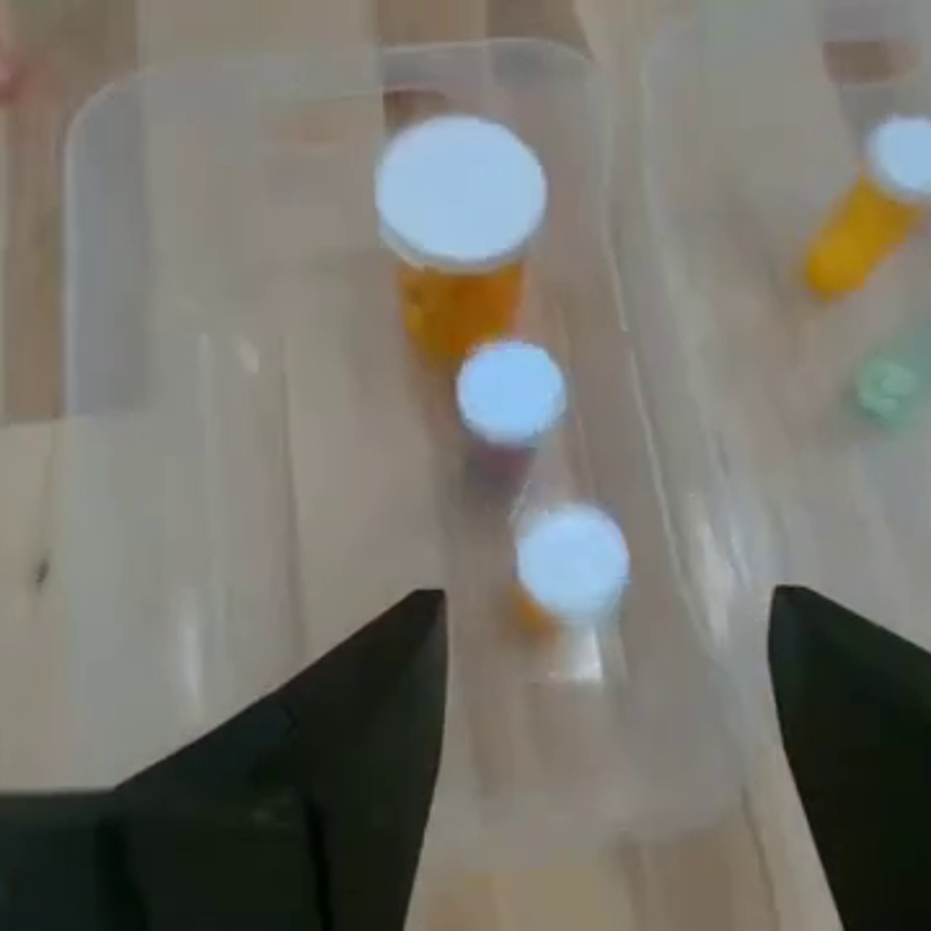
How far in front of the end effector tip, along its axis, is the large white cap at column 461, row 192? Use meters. Roughly 0.130 meters.
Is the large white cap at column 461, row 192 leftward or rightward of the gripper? I'd say left.
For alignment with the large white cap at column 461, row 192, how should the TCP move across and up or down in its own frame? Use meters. Move the gripper 0.024 meters to the left and 0.047 meters up.
